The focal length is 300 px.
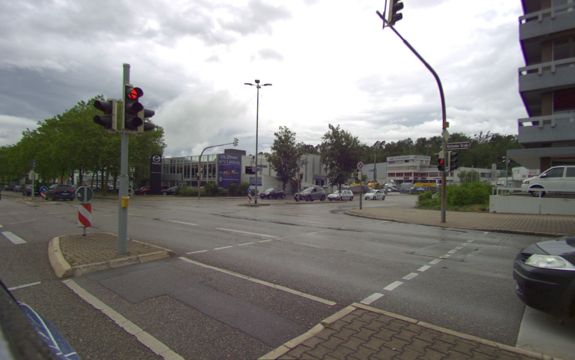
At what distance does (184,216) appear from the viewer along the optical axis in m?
14.6

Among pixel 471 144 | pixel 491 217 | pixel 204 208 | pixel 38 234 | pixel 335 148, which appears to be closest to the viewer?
pixel 38 234

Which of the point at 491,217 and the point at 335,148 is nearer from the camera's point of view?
the point at 491,217

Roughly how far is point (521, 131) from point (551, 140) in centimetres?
223

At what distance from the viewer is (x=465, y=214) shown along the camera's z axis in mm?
15807

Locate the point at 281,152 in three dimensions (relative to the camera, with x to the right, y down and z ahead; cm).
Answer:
(-29, -425, 4907)

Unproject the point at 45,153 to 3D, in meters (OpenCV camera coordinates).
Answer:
(-32.85, -3.43, 41.25)

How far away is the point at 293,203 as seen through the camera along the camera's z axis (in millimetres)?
29337

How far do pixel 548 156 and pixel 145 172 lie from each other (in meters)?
53.8

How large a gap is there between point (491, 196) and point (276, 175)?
1320 inches

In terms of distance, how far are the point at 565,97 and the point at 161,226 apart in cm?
2842

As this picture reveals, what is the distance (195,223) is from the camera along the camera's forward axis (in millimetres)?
11490

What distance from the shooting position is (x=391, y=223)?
1273 centimetres

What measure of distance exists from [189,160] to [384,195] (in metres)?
33.7

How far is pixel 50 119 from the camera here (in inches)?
1806

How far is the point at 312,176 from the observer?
60.9 metres

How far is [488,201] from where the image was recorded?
1900 cm

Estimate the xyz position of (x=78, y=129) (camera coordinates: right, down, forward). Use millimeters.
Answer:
(-26164, -6190, 38321)

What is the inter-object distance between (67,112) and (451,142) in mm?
52658

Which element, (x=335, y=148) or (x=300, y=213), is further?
(x=335, y=148)

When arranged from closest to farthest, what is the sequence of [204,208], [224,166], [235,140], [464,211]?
1. [464,211]
2. [204,208]
3. [235,140]
4. [224,166]

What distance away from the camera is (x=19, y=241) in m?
7.68

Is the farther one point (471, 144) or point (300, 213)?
point (300, 213)
